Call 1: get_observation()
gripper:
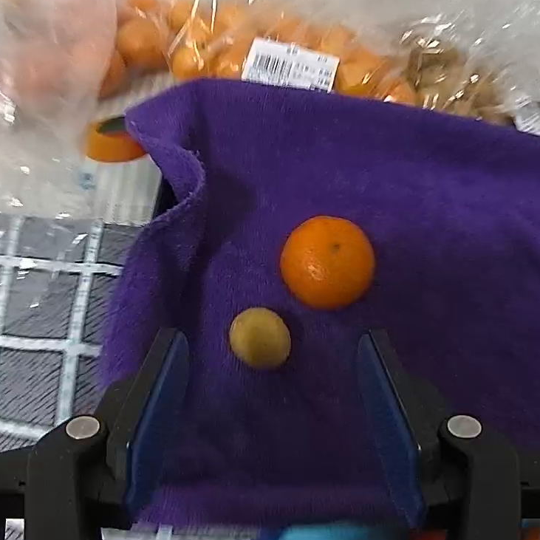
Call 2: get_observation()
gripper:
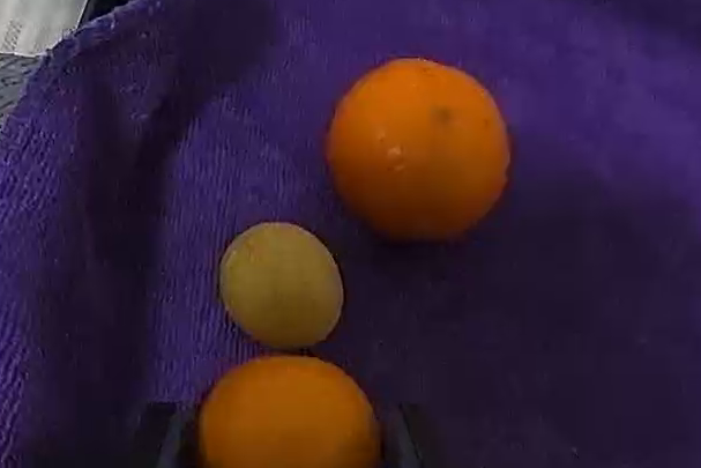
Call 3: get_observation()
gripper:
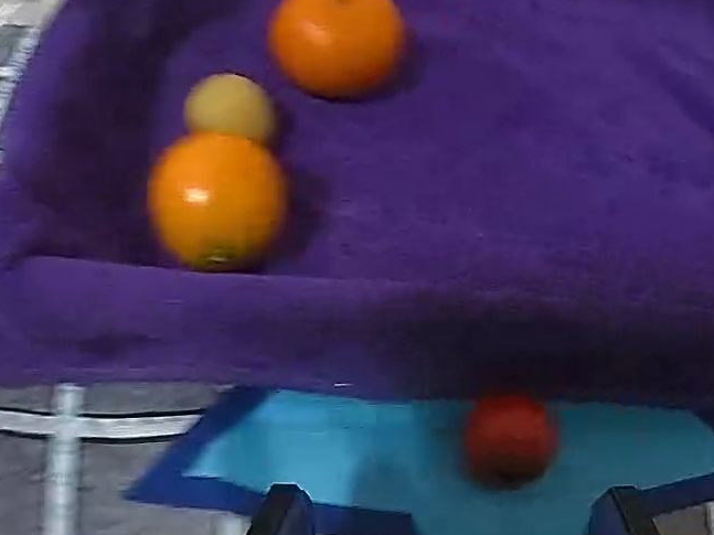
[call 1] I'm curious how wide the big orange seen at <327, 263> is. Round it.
4cm

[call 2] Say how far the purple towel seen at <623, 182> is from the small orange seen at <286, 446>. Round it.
14cm

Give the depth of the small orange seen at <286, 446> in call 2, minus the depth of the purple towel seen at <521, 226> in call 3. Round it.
-9cm

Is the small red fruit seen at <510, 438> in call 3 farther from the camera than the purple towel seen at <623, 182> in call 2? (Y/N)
N

